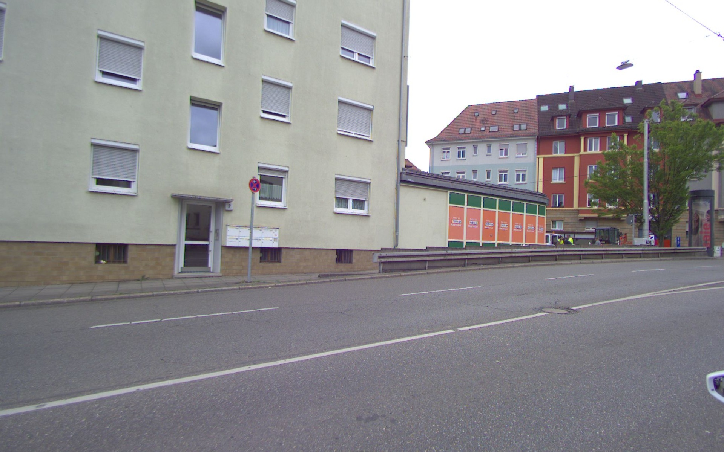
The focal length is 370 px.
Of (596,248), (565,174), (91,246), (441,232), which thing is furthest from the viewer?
(565,174)

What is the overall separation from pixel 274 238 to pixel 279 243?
0.28 meters

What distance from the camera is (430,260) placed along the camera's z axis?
47.2ft

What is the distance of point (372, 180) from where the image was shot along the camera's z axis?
593 inches

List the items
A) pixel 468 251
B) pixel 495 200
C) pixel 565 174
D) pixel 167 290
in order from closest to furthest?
1. pixel 167 290
2. pixel 468 251
3. pixel 495 200
4. pixel 565 174

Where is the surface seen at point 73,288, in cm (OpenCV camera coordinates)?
(-694, 137, 885)

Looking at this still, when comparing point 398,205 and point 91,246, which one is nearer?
point 91,246

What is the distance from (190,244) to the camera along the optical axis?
44.3ft

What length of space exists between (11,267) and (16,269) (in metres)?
0.10

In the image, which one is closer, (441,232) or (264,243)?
(264,243)

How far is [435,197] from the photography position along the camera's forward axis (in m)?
17.0

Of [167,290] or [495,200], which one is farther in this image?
[495,200]

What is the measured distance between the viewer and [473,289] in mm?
9461

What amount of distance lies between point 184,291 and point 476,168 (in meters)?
47.2

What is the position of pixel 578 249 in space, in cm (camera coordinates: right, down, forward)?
(1122, 103, 1953)

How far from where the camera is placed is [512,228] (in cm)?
1997

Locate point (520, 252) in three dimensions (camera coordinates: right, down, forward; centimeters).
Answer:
(727, 109, 1735)

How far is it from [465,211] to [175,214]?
41.3 feet

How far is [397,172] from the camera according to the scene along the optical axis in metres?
15.7

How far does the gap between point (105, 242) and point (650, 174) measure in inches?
1292

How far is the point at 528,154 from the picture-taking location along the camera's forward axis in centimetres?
4867

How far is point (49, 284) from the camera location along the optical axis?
9.22 m

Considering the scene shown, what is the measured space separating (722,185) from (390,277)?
1903 inches
